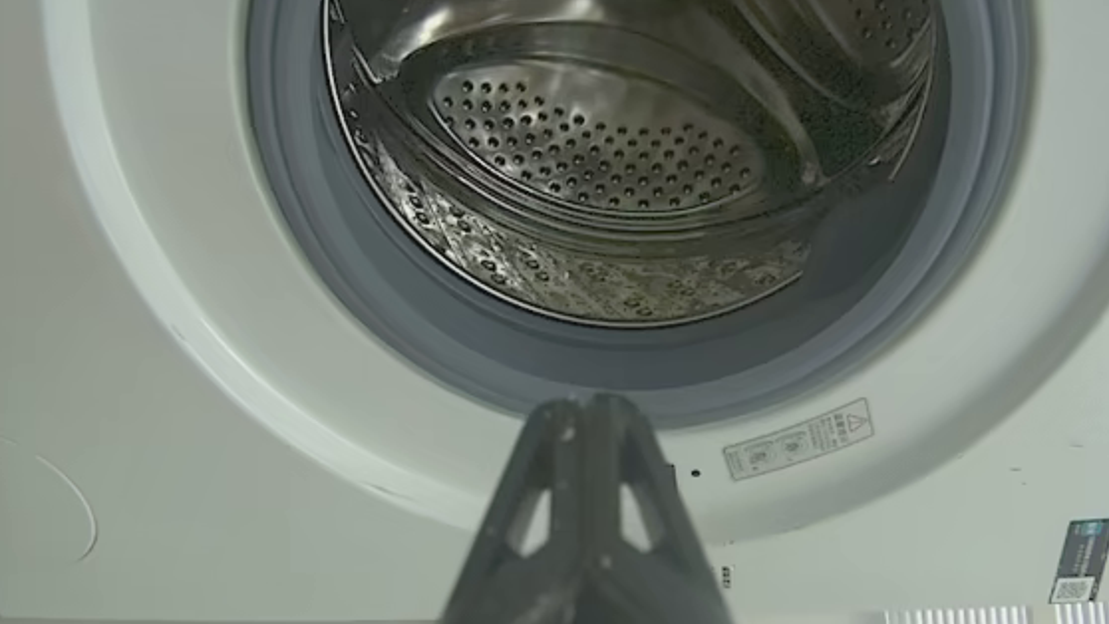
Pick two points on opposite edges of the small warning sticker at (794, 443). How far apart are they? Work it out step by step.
True size ≈ 8.3 cm
Edges: (727, 468), (869, 417)
Apparent size = sqrt((869 - 727)^2 + (468 - 417)^2) = 151 px
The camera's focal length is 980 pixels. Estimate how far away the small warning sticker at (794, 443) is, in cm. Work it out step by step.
Depth = focal length * true size / apparent size = 980 * 8.3 / 151 = 53.9 cm
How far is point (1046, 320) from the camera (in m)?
0.47
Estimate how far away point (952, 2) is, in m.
0.40
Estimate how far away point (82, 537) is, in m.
0.60
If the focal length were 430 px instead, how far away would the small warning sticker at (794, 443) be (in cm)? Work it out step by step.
Depth = focal length * true size / apparent size = 430 * 8.3 / 151 = 23.6 cm
